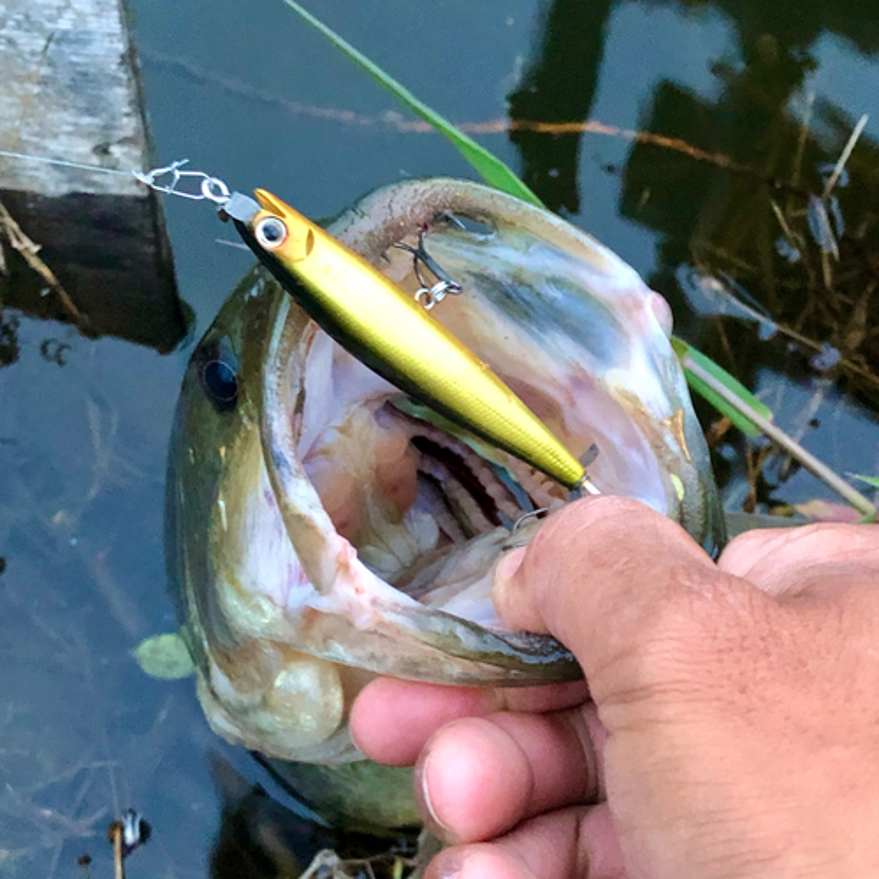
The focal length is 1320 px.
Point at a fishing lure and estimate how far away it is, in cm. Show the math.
Pixel: (394, 334)
Endpoints: (229, 201), (595, 493)
Span in the image = sqrt((595 - 229)^2 + (493 - 201)^2) = 468 px
Real span ≈ 9.3 cm
Depth = focal length * real span / span in the image = 1320 * 9.3 / 468 = 26.2 cm
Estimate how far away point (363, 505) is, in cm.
36.9
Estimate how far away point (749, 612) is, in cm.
23.2
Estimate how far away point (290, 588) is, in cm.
29.0
